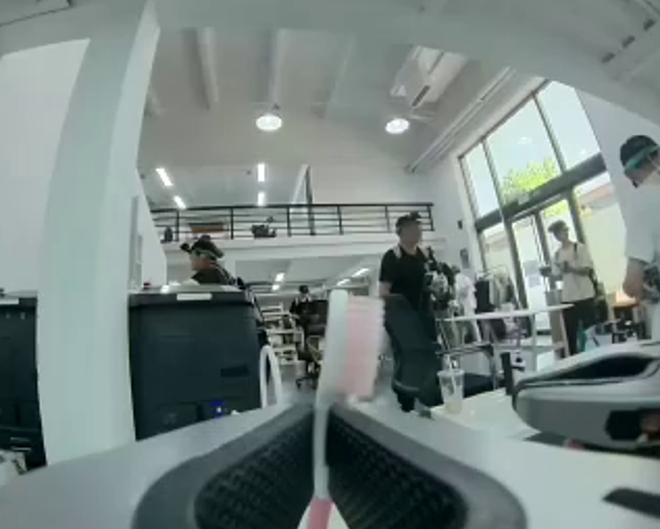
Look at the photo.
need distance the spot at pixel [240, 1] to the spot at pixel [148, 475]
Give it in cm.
165.8

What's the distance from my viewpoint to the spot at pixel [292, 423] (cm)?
9.2

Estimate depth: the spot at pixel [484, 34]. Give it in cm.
143.0

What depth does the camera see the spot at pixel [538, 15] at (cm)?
149.4

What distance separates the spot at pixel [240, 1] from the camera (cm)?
110.9

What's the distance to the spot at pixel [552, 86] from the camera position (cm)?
400.1

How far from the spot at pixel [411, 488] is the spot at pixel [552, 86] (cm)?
603.4

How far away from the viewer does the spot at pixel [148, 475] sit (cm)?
5.6

